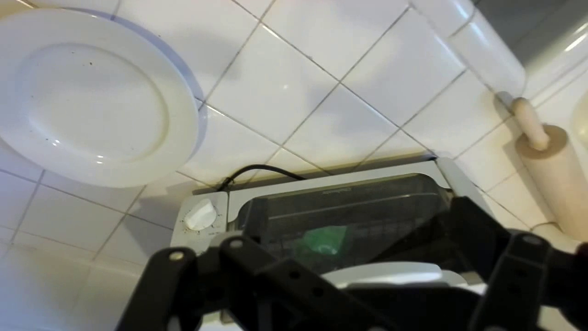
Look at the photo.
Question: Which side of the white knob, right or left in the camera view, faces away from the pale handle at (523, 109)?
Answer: left

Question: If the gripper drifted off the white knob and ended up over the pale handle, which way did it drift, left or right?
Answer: right

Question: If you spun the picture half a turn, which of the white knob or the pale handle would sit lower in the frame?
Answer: the pale handle

